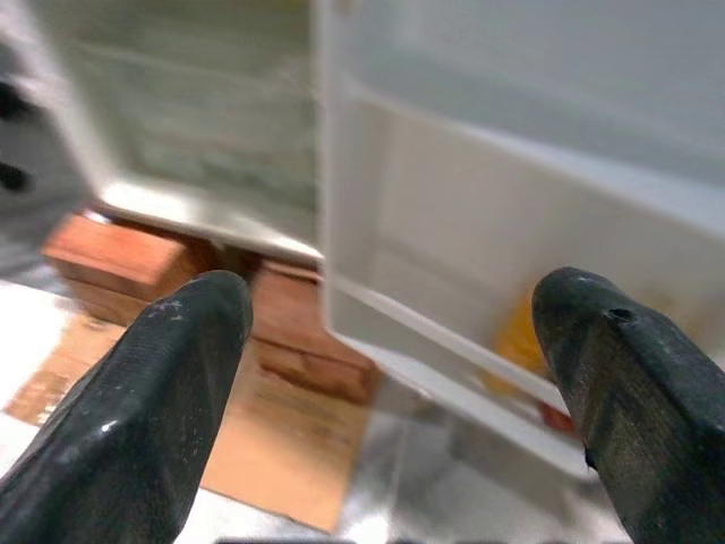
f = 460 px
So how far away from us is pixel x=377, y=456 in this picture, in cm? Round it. About 79 cm
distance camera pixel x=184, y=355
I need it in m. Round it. About 0.07 m
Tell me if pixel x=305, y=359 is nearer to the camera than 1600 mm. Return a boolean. True
